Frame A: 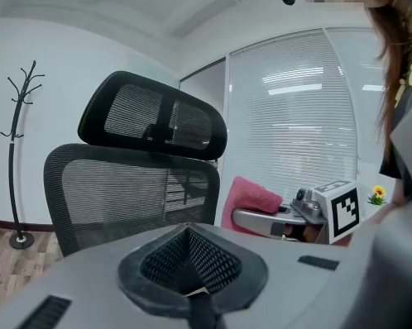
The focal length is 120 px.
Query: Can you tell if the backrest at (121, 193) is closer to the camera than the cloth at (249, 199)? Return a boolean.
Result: false
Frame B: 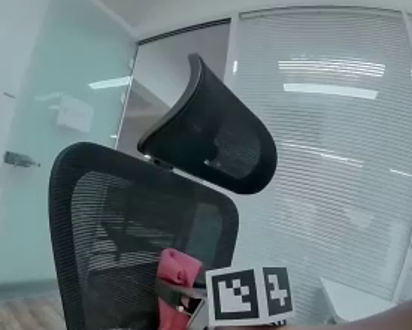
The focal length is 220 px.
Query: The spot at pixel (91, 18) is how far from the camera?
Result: about 154.1 centimetres
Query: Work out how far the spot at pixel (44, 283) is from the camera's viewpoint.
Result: about 119.2 centimetres
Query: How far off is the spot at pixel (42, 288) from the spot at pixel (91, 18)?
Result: about 217.5 centimetres
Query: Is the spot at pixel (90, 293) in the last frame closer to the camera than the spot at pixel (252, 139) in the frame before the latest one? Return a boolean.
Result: true
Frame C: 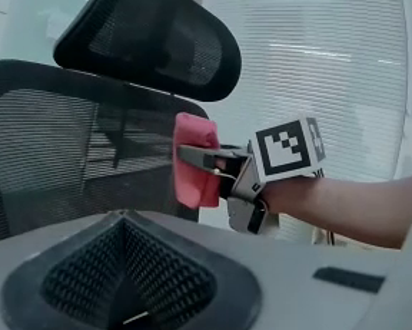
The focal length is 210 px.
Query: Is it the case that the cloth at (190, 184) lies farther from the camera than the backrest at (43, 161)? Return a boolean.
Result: true
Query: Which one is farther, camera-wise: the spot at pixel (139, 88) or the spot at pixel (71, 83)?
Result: the spot at pixel (139, 88)
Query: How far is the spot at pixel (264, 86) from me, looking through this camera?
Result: about 115.0 centimetres
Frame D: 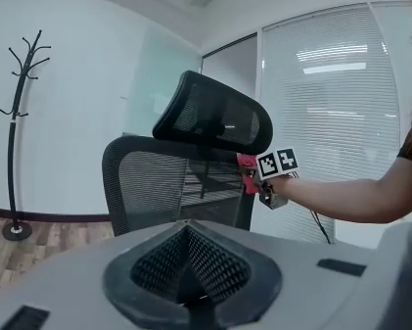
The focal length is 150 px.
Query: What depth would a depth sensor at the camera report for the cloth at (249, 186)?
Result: about 50.1 centimetres
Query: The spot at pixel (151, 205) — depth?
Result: about 35.3 centimetres
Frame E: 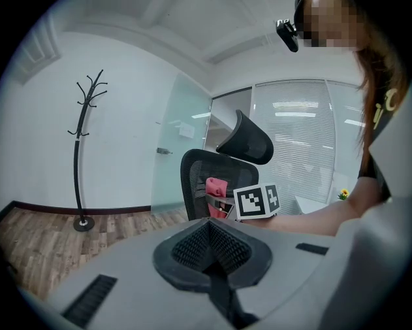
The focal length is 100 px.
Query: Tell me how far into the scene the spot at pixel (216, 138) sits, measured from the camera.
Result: about 186.3 centimetres
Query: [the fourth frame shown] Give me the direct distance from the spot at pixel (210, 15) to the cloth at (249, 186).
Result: about 261.6 centimetres
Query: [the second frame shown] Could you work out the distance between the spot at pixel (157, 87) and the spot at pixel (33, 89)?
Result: about 97.2 centimetres
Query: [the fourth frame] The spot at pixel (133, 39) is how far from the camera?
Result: about 114.5 centimetres
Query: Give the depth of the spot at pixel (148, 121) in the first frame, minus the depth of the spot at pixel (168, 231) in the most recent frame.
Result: 18.6 centimetres
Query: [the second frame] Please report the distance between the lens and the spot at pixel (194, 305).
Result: about 27.4 centimetres
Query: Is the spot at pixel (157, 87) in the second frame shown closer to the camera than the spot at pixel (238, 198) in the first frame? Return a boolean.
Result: false
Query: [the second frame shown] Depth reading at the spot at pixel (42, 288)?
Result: about 117.4 centimetres
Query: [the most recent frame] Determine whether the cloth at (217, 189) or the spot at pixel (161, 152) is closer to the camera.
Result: the cloth at (217, 189)
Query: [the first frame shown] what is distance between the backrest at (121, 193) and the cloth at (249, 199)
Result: about 29.3 centimetres
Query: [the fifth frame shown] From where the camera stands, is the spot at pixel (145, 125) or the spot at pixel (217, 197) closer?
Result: the spot at pixel (217, 197)
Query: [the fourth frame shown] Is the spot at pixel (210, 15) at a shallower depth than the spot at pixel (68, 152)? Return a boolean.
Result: false
